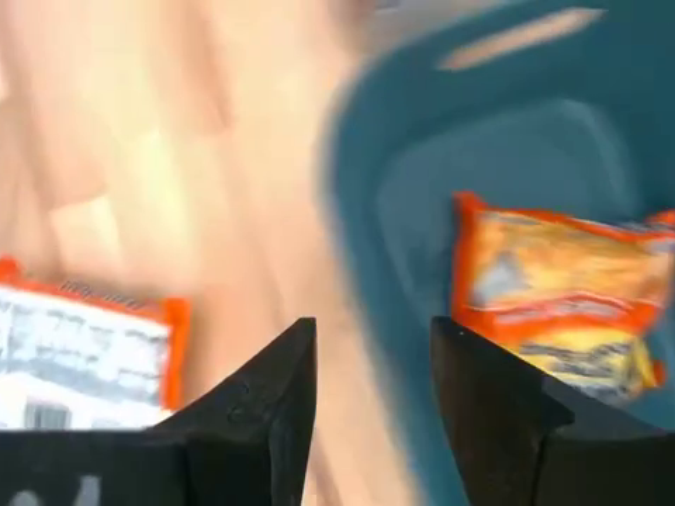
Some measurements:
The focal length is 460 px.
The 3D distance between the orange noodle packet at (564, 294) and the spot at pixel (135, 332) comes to 245 millimeters.
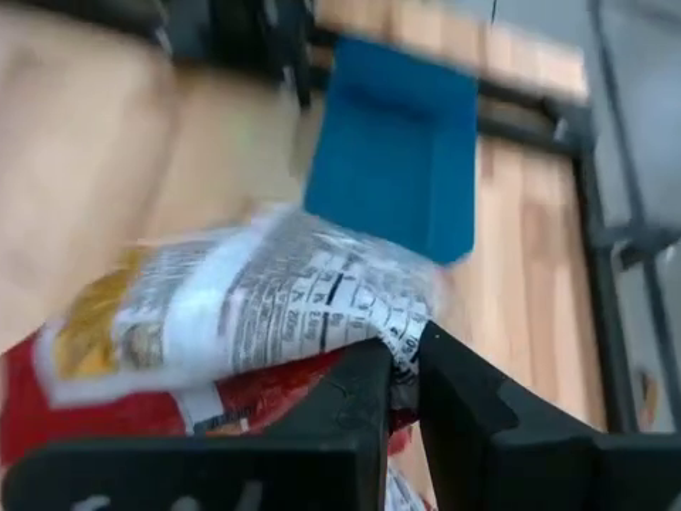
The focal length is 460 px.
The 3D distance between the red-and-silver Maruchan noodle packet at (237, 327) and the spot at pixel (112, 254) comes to 273 millimeters.
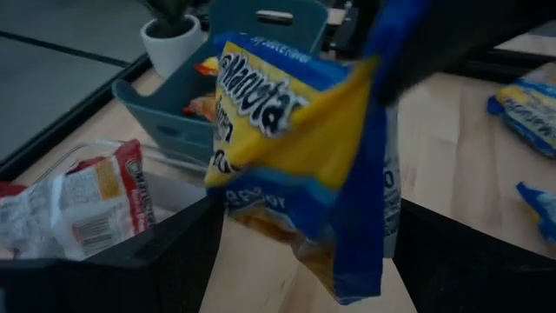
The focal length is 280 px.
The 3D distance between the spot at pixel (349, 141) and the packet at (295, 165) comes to 16 millimeters.
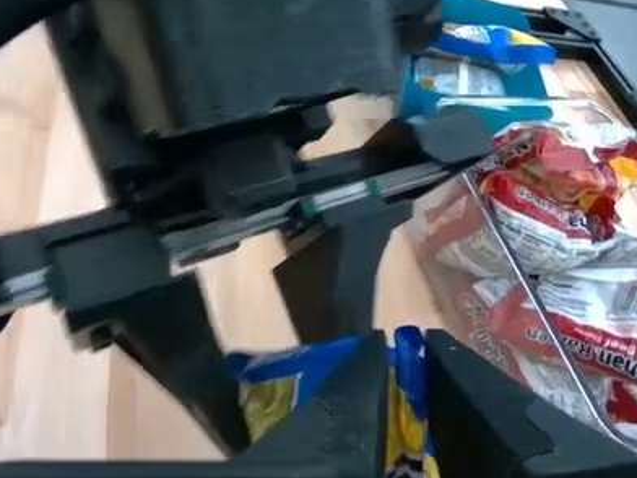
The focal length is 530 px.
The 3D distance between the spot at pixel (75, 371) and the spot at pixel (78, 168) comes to 154 millimeters.
